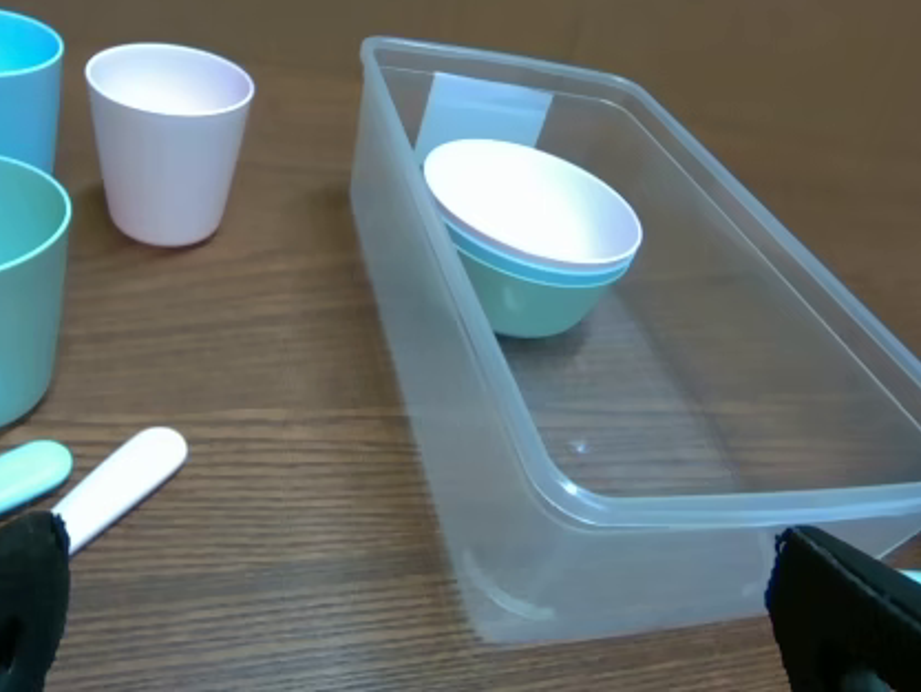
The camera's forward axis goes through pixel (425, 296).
What is the vector from the point where the gripper's fingertips close together to the white cup? Camera axes: x right, y down, z forward. Unit: centimetres. (-11.9, -8.7, 24.7)
